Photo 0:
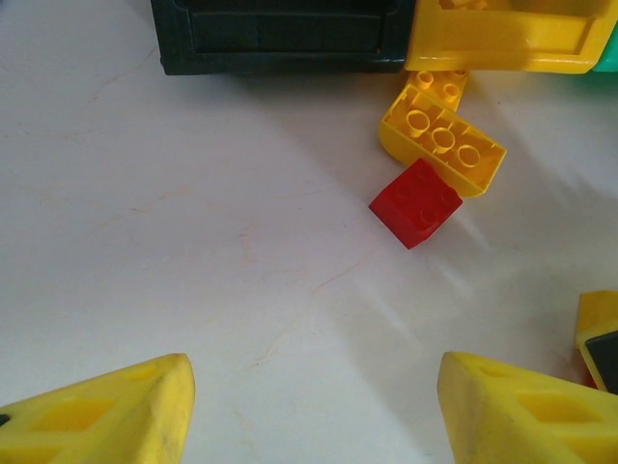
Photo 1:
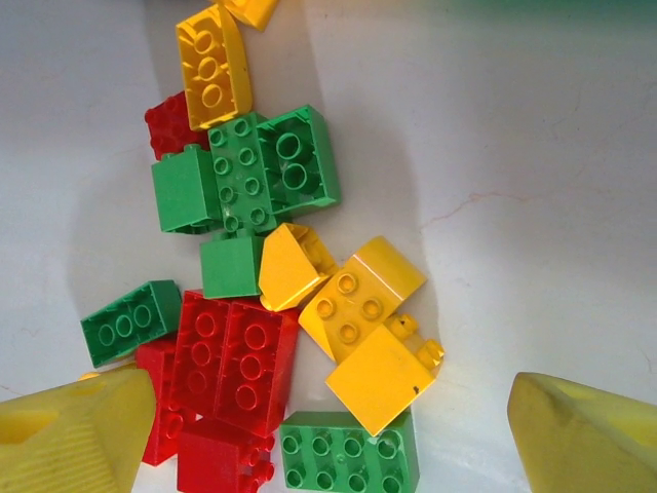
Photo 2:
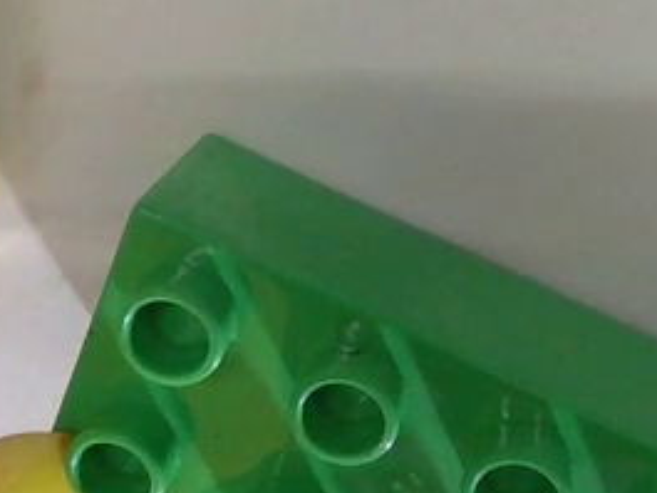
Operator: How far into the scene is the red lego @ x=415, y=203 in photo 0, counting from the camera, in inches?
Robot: About 7.2 inches from the camera.
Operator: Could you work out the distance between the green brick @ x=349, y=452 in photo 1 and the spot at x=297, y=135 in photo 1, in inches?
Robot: roughly 6.0 inches
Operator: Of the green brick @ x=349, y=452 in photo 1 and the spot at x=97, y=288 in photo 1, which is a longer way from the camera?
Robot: My answer is the spot at x=97, y=288 in photo 1.
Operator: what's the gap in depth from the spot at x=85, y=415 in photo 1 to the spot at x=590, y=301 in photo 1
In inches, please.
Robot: By about 3.9 inches.
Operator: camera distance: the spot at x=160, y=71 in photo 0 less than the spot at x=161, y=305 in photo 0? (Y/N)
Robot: N
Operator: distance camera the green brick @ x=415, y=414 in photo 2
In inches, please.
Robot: The depth is 3.4 inches.
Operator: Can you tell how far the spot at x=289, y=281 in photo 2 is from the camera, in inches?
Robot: The depth is 3.3 inches.
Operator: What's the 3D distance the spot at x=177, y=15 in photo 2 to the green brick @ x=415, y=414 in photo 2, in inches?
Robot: It comes to 1.7 inches.
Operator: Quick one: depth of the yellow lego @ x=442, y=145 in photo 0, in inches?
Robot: 7.8 inches.
